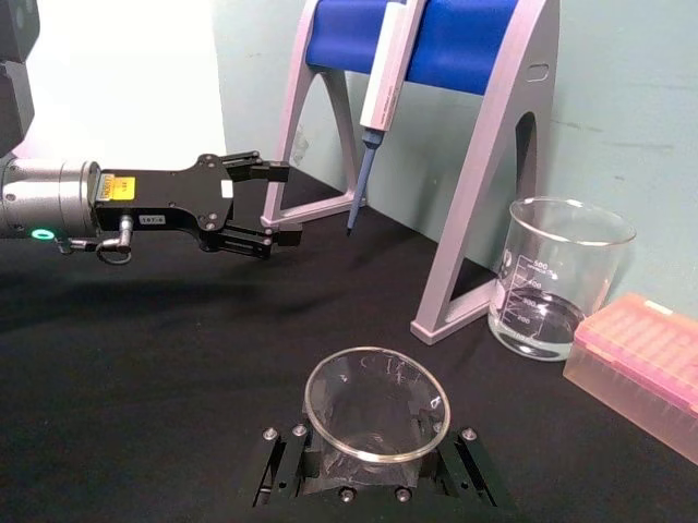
Which has the lower depth value, the point at 286,250 or the point at 385,490?

point at 385,490

Which has the lower depth value, the point at 19,67 or the point at 689,293?

point at 19,67

Which has the lower depth value, the point at 570,498 or the point at 371,333?

point at 570,498

Does the gap between the lens and the point at 666,160 exceed 700 mm? Answer yes or no.

no

How far is the point at 666,160 away from the point at 385,490? I need it in millimeters. Just the number.

360

